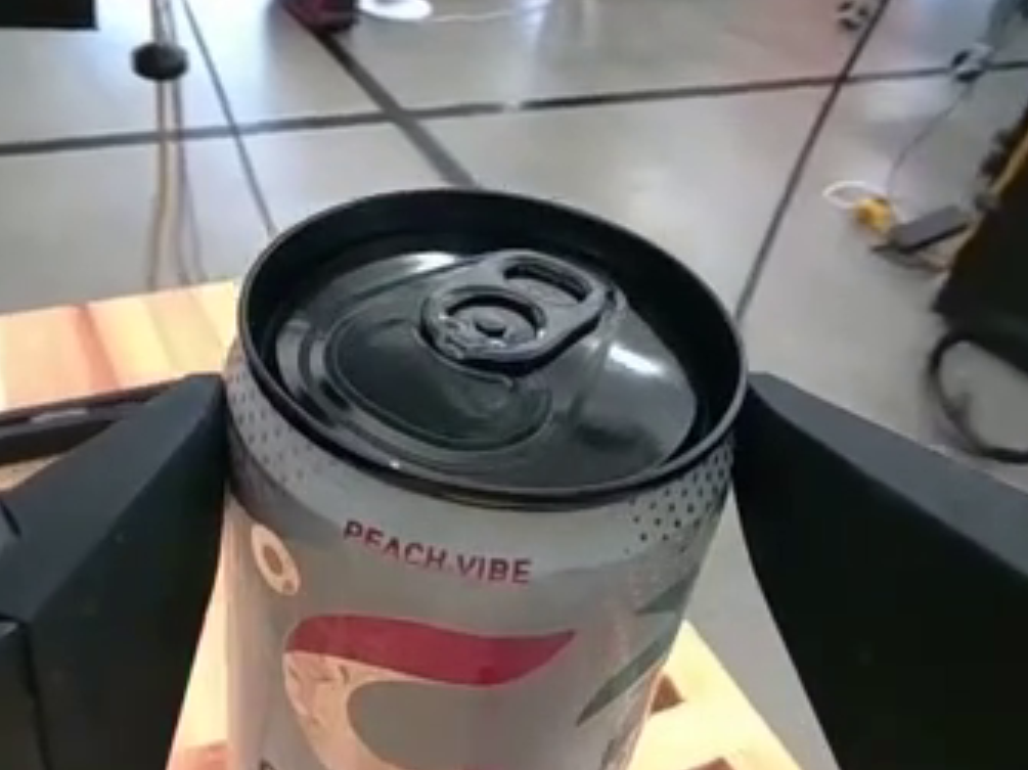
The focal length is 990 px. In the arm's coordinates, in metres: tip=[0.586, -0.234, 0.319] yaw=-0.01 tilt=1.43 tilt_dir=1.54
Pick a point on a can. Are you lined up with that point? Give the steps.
Can: pixel (489, 360)
Where the gripper would land, going straight down: (492, 411)
Gap right in the image ≈ -0.002 m
Gap up in the image ≈ -0.002 m
Image right, in the arm's axes = (cos(yaw), sin(yaw)) = (cos(-0.01), sin(-0.01)) = (1.000, -0.010)
Image up, in the arm's axes = (-sin(yaw), cos(yaw)) = (0.010, 1.000)
Move = gap right × image right + gap up × image up = -0.002 × (1.000, -0.010) + (-0.002) × (0.010, 1.000) = (-0.002, -0.002) m
Goal = tip + move = (0.586, -0.234) + (-0.002, -0.002) = (0.584, -0.236) m
Distance to move = √((-0.002)² + (-0.002)²) = 0.003 m
Lined up (within 0.02 m)? 0.003 < 0.02, so yes
